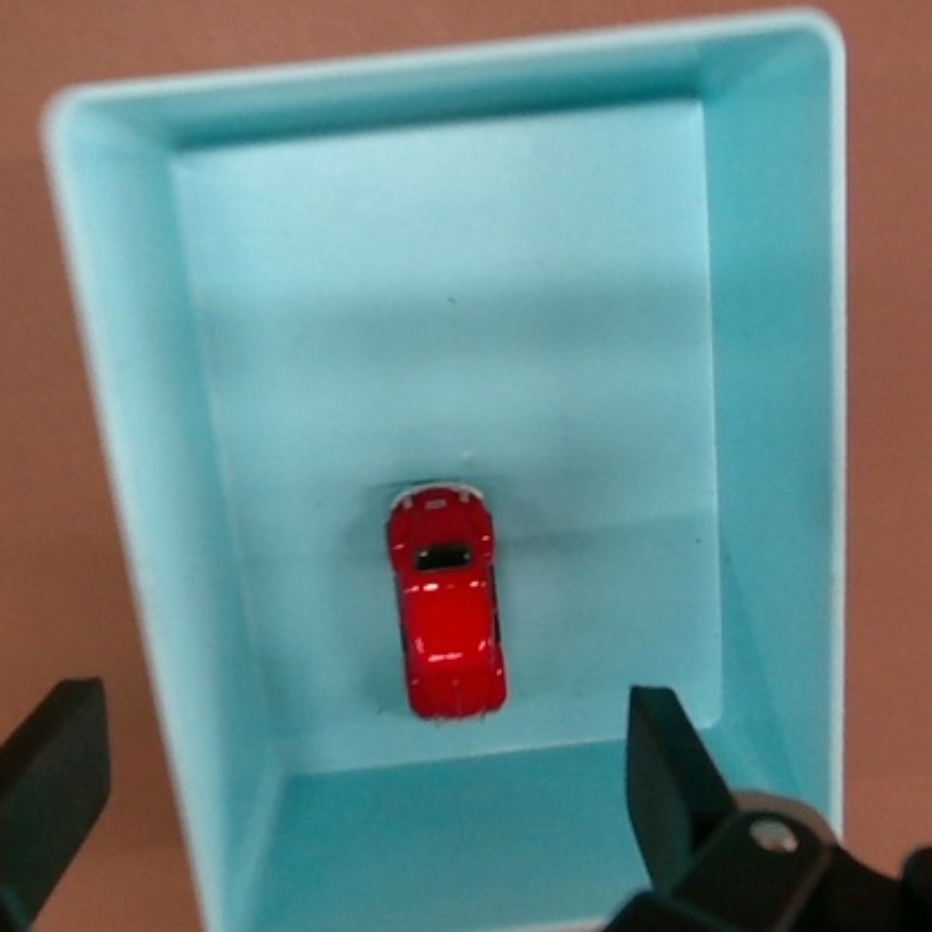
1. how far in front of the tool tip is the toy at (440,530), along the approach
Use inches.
8.0 in.
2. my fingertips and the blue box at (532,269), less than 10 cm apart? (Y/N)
N.
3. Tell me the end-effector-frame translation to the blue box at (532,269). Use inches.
Right 2.1 in, then up 3.3 in, then forward 8.7 in.
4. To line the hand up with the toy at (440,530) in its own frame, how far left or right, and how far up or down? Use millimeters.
Right 16 mm, then down 23 mm.
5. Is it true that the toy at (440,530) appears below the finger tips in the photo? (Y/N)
N.
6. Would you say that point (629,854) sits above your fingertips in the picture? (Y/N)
N.
